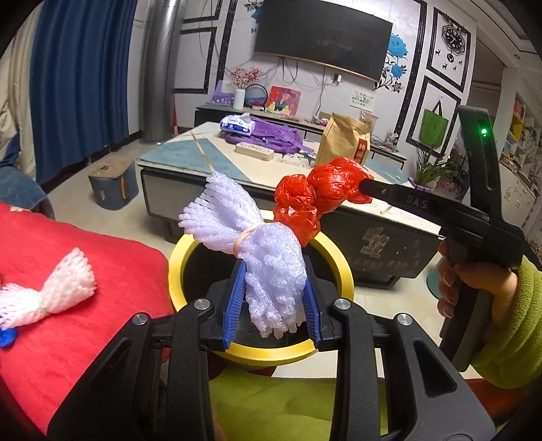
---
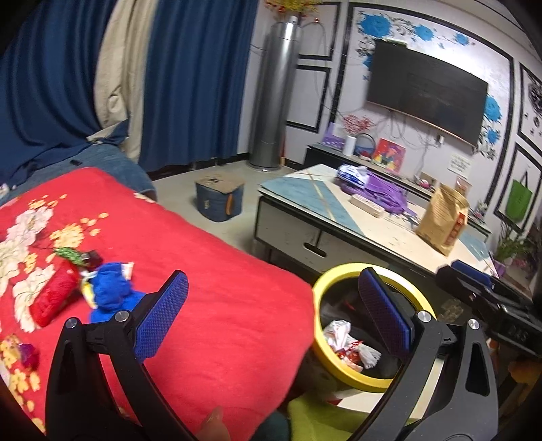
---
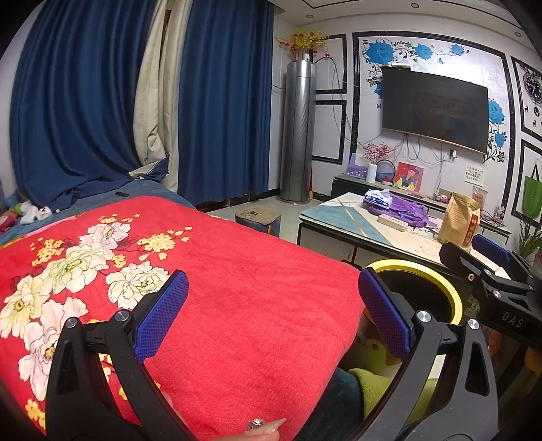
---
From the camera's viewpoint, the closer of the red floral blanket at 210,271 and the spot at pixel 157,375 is the spot at pixel 157,375.
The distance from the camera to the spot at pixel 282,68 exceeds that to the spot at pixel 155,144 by 0.809 metres.
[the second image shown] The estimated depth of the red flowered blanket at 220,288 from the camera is 0.228 metres.
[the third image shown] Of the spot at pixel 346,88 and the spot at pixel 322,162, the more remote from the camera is the spot at pixel 322,162.
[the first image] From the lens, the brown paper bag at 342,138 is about 0.706 metres away.
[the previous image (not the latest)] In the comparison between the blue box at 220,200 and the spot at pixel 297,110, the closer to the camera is the blue box at 220,200.
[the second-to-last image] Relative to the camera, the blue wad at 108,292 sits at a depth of 0.135 metres.
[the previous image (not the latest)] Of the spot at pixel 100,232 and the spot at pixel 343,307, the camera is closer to the spot at pixel 100,232.
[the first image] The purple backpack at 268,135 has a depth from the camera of 0.962 metres.
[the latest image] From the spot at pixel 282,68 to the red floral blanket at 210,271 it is 2.778 metres.
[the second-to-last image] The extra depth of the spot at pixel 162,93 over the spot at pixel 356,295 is 0.949 metres.
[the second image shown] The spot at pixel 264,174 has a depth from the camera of 2.291 metres.
